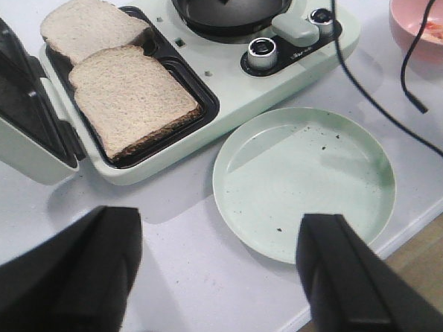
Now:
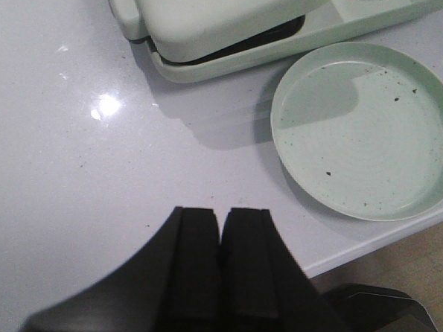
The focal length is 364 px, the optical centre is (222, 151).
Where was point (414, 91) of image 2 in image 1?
[337, 137]
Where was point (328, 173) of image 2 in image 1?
[279, 230]
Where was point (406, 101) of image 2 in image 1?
[333, 147]
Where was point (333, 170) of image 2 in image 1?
[282, 226]
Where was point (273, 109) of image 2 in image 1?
[215, 185]
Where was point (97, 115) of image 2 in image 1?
hidden
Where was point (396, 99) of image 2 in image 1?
[323, 148]
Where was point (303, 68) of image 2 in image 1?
[235, 143]
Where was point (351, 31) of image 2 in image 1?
[264, 104]
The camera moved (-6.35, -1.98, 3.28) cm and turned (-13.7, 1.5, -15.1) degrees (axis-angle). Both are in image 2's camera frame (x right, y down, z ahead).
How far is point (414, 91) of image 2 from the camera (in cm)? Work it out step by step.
Same point in image 1: (337, 137)
Lens distortion: small
Without the rotation = (337, 137) rotated by (13.7, -1.5, 15.1) degrees = (341, 79)
Disparity in x = 341 - 414 = -73 px
Pixels from centre = 341 - 222 = 119 px
Depth = (focal length * move right - pixels from centre * move ahead) / disparity = (364 * (-6.35) - 119 * 3.28) / (-73) = (-2311.4 - 390.32) / (-73) = -2701.72 / (-73) = 37.0 cm
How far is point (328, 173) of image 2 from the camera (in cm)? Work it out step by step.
Same point in image 1: (279, 230)
Lens distortion: small
Without the rotation = (279, 230) rotated by (13.7, -1.5, 15.1) degrees = (257, 153)
Disparity in x = 257 - 328 = -71 px
Pixels from centre = 257 - 222 = 35 px
Depth = (focal length * move right - pixels from centre * move ahead) / disparity = (364 * (-6.35) - 35 * 3.28) / (-71) = (-2311.4 - 114.8) / (-71) = -2426.2 / (-71) = 34.2 cm
